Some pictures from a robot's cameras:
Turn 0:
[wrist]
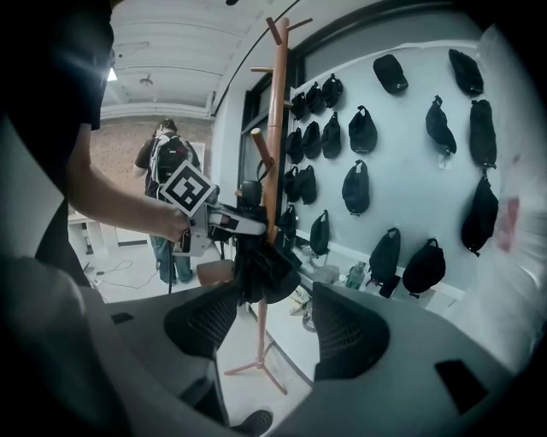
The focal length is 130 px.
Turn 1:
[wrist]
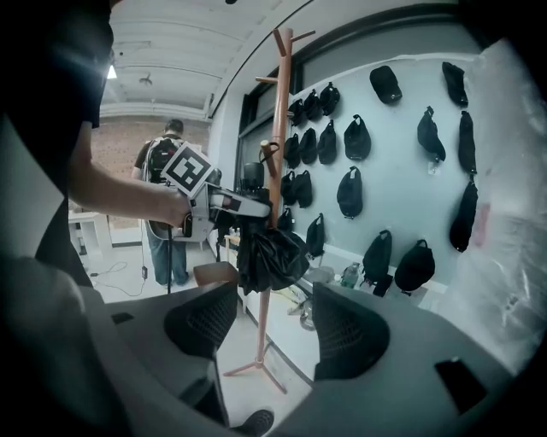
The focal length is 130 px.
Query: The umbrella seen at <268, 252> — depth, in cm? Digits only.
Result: 23
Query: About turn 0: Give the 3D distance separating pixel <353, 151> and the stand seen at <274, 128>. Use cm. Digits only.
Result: 58
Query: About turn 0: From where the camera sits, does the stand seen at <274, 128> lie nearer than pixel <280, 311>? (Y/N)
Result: Y
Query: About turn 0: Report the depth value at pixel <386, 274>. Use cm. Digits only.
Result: 45
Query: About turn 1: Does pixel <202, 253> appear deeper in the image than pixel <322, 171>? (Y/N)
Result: Y
